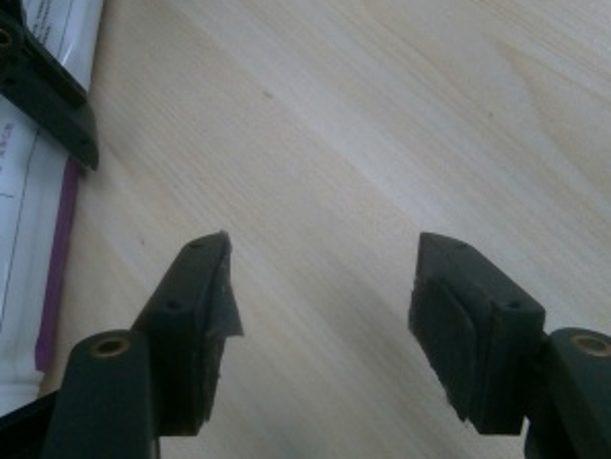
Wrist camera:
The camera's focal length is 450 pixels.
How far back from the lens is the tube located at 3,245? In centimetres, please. roughly 13.1 centimetres
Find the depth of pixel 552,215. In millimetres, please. roughly 146 millimetres
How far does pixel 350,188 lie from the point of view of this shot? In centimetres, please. roughly 15.5 centimetres
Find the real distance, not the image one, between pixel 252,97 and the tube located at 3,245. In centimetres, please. roughly 9.8 centimetres
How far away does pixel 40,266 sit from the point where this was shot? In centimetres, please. roughly 14.0 centimetres
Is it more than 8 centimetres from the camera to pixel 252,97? yes
